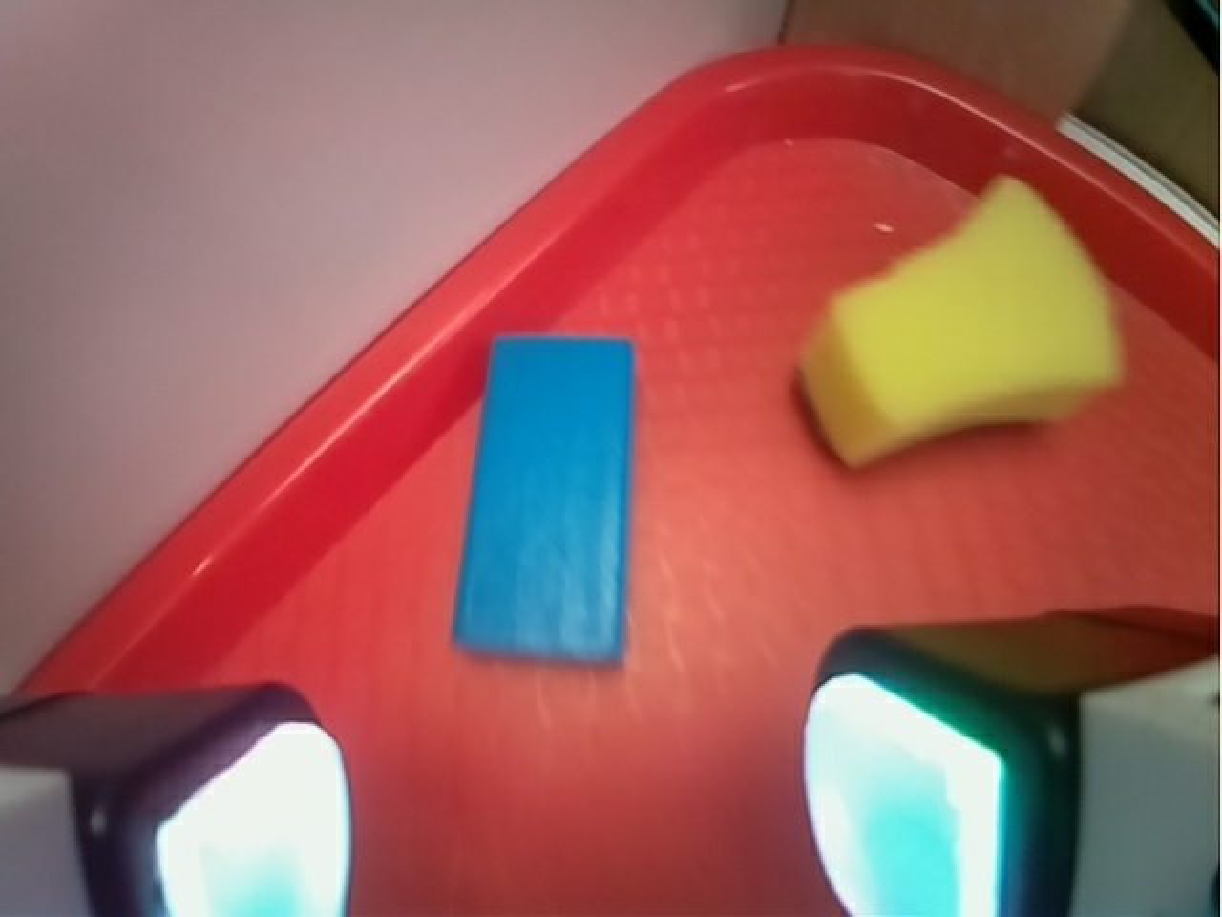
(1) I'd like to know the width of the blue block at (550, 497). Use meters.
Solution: 0.031 meters
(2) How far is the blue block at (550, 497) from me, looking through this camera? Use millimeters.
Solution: 125 millimeters
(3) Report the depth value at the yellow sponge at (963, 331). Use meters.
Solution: 0.112 meters
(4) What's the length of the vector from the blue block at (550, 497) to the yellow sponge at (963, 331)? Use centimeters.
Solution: 8.3 centimeters
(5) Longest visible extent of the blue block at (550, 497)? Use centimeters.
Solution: 6.6 centimeters
